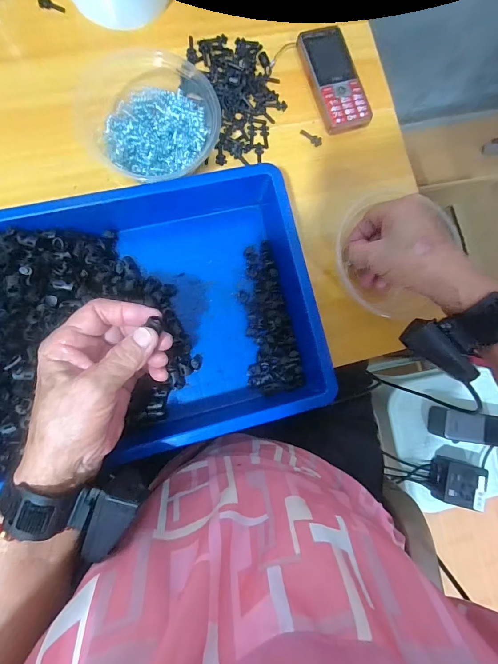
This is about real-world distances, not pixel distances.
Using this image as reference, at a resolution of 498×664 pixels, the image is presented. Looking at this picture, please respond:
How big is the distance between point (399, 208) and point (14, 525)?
1.313 feet

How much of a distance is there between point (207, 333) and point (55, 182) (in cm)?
24.1

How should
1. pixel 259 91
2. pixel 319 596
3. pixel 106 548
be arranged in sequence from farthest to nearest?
pixel 259 91
pixel 106 548
pixel 319 596

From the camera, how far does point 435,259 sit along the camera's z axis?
29.0 centimetres

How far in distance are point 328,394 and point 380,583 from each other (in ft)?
0.490

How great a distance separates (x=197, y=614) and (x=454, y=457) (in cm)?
61.9

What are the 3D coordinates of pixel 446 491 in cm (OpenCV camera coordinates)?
(34.7, 28.1, 58.0)

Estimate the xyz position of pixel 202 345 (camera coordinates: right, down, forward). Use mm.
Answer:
(-51, 15, 366)

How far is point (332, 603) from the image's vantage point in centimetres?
18.5

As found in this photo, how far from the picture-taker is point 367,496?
0.387 metres

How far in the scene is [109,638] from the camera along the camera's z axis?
7.34 inches

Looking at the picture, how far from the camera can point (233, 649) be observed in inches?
7.15

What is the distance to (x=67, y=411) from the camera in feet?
0.727

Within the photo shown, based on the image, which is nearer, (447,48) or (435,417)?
(435,417)

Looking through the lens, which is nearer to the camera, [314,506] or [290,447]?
[314,506]

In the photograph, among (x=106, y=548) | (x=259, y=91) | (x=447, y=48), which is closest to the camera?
(x=106, y=548)

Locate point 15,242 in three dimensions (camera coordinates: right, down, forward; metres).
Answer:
(-0.217, -0.084, 0.307)

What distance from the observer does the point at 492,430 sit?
585mm

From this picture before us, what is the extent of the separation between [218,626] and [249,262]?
1.018ft

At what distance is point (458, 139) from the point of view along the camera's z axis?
1.044 m

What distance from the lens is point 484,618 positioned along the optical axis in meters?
0.218

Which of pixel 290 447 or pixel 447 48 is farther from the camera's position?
pixel 447 48

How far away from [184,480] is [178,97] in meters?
0.414
